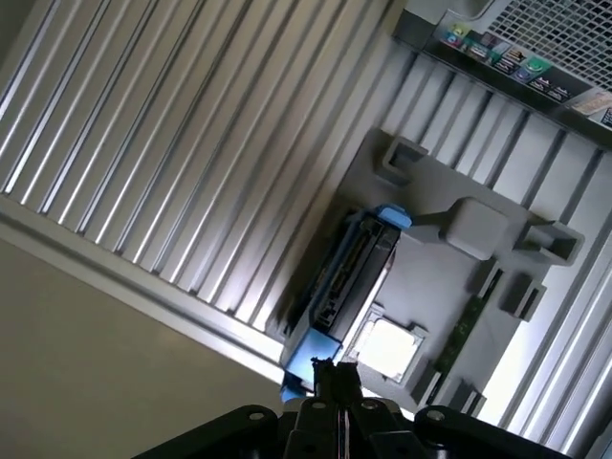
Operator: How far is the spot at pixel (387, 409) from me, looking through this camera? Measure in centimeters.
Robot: roughly 10.3 cm
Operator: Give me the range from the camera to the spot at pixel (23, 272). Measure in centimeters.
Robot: roughly 35.6 cm
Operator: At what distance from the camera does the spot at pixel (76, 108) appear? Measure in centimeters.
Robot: roughly 35.1 cm
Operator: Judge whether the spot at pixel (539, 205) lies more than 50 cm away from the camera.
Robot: no
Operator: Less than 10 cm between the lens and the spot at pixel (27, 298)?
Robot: no
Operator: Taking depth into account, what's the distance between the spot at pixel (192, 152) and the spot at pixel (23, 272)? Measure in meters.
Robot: roughly 0.200 m
